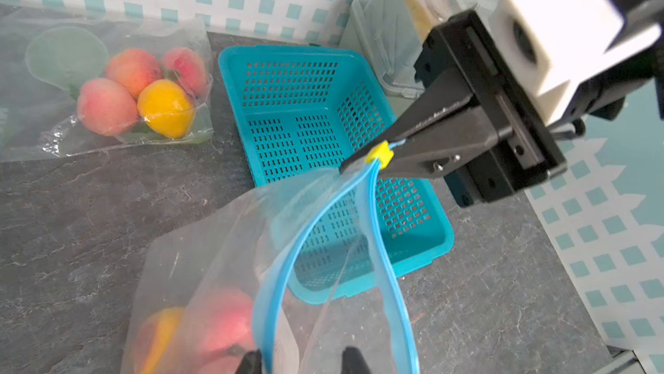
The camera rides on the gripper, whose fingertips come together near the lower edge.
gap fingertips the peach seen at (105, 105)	42 cm
